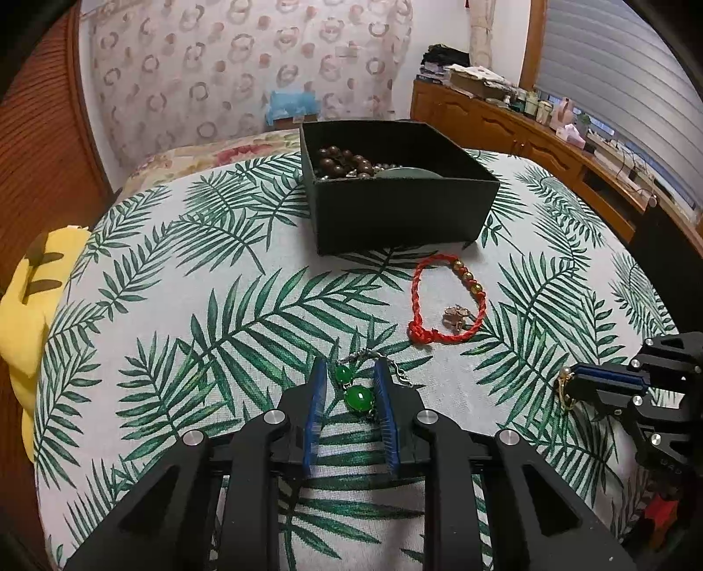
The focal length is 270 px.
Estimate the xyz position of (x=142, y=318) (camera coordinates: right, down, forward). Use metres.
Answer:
(-0.140, 0.013, 0.142)

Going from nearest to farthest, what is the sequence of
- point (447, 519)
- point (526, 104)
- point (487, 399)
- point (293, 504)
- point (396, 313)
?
point (447, 519), point (293, 504), point (487, 399), point (396, 313), point (526, 104)

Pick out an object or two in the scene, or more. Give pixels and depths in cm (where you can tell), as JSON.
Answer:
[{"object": "box", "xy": [395, 206], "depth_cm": 15.6}, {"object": "green bracelet", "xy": [356, 397]}]

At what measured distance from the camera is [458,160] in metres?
0.195

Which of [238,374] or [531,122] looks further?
[531,122]

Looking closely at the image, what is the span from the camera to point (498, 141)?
1.192 m

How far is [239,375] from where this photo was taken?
0.415 feet

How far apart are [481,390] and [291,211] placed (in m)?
0.189

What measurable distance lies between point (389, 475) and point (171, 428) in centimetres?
10.9

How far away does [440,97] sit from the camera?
1.469m

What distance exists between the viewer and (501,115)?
3.574ft

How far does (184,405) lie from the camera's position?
0.113 meters

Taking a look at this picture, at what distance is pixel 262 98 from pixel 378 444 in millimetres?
2089

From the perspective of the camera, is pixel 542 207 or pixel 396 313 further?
pixel 542 207

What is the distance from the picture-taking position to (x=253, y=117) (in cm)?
152.1

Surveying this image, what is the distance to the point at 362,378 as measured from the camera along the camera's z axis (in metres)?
0.129

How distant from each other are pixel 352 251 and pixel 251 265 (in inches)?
2.72

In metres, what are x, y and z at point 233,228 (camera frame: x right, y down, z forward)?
(-0.094, -0.057, 0.197)
